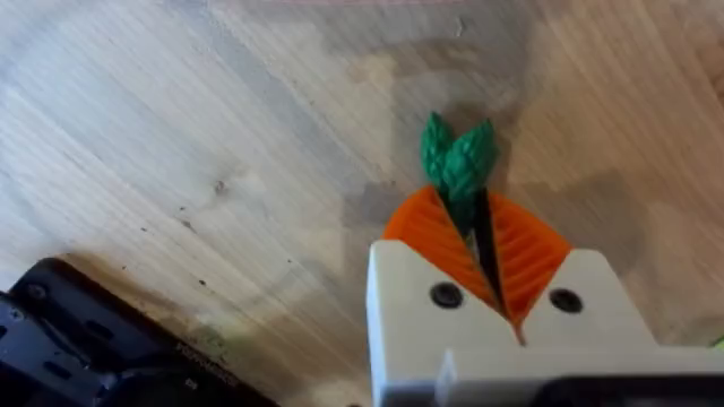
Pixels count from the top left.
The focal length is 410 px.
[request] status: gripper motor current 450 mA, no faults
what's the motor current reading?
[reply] 450 mA
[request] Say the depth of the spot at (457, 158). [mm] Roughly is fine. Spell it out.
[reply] one hundred eighty-one millimetres
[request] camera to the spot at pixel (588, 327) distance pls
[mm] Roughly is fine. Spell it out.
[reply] one hundred seven millimetres
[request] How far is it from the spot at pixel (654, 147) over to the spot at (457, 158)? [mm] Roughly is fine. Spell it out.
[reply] ninety-one millimetres
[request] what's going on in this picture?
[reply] a white gripper with orange ridged fingers is holding a textured green object over a pale wooden surface, with a black device off to the lower left.
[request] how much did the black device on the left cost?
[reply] can't tell from a photo
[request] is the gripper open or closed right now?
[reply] mostly closed, around something green
